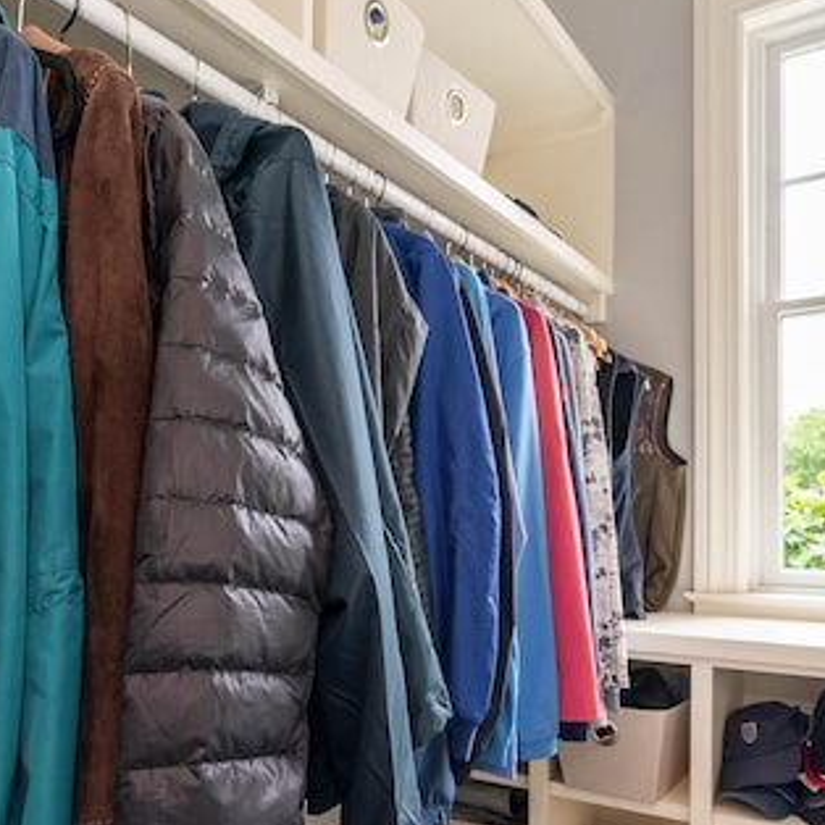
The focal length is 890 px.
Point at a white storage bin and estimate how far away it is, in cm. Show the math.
Pixel: (631, 755)
Edges: (566, 779), (689, 734)
Apparent span = √((689 − 566)² + (779 − 734)²) = 131 px
True span ≈ 21.1 cm
Depth = focal length × true span / apparent span = 890 × 21.1 / 131 = 143.4 cm
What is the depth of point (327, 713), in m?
0.82
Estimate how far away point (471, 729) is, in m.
0.99
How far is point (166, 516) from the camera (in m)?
0.68
